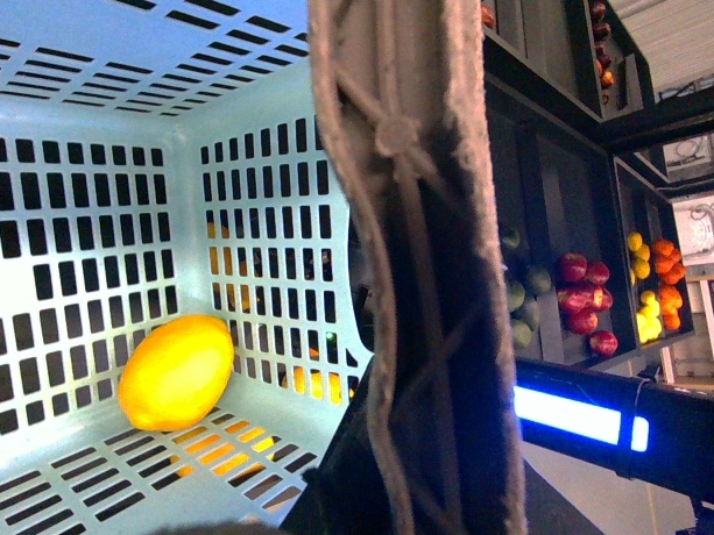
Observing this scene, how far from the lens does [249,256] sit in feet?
1.031

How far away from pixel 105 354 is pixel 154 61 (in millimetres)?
186

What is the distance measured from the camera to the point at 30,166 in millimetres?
260

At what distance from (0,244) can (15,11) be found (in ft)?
0.589

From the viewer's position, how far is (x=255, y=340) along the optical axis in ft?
1.058

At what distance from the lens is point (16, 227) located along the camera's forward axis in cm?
25.8

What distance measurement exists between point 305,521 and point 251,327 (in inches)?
10.52

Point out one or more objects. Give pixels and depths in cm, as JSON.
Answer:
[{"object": "yellow lemon", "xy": [176, 372], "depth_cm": 29.6}]

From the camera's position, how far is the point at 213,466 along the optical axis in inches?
10.46

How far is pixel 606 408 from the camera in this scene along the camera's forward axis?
0.259 metres

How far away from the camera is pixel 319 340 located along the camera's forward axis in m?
0.294

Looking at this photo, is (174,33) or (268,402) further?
(268,402)

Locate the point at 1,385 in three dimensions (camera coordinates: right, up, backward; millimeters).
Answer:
(-220, -73, -283)

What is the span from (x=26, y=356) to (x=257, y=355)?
13.6 cm

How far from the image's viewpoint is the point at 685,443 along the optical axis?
0.234 m

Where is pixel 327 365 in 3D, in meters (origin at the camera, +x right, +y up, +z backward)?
(-0.018, -0.061, -0.289)

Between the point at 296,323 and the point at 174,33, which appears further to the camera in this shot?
the point at 296,323
